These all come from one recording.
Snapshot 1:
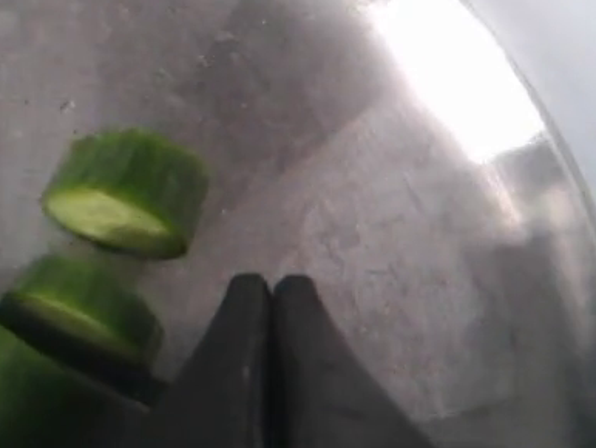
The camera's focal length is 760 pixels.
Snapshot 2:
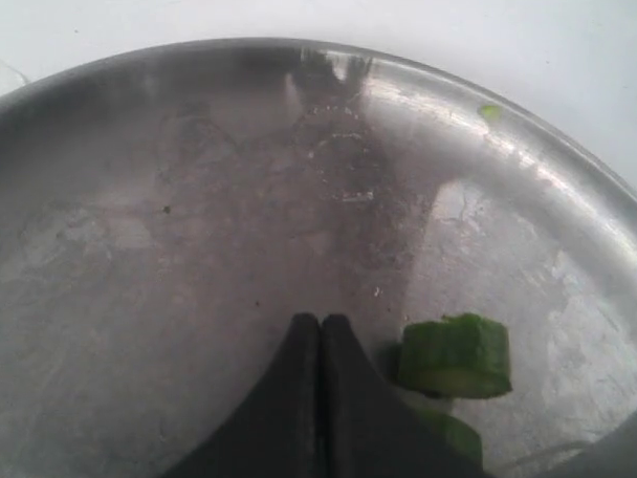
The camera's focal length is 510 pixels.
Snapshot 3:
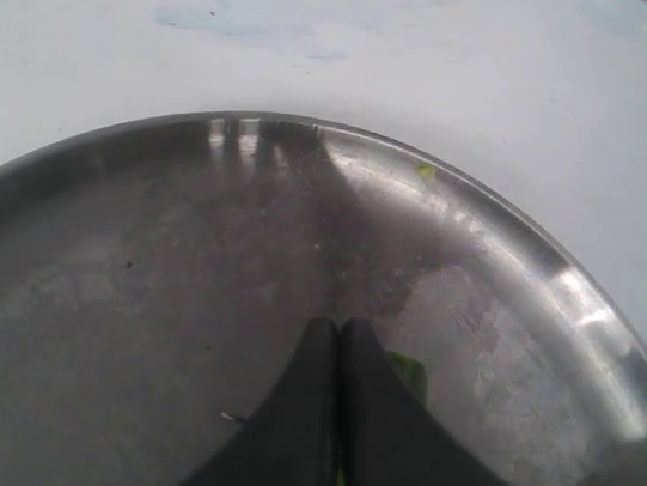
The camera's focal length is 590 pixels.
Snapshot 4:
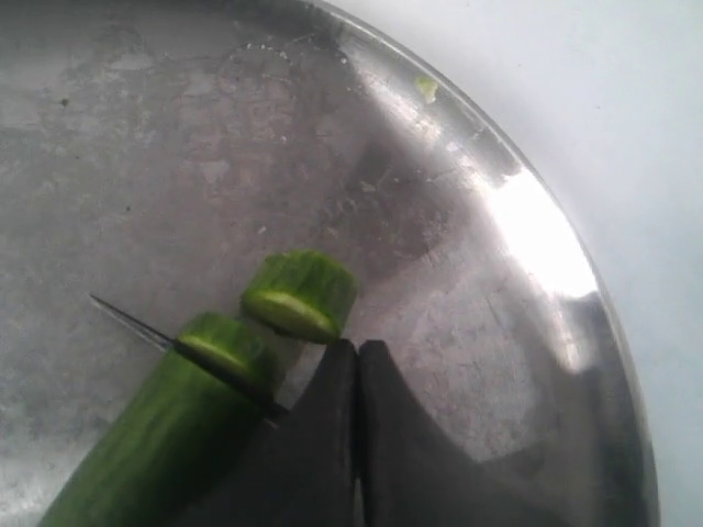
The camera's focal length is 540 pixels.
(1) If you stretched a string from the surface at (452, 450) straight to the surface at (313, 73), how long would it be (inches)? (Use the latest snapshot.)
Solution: 4.8
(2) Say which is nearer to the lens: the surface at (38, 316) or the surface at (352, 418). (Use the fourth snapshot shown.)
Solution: surface at (352, 418)
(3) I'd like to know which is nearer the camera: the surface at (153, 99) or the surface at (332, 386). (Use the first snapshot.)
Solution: surface at (332, 386)
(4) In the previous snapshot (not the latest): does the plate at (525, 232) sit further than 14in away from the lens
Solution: No
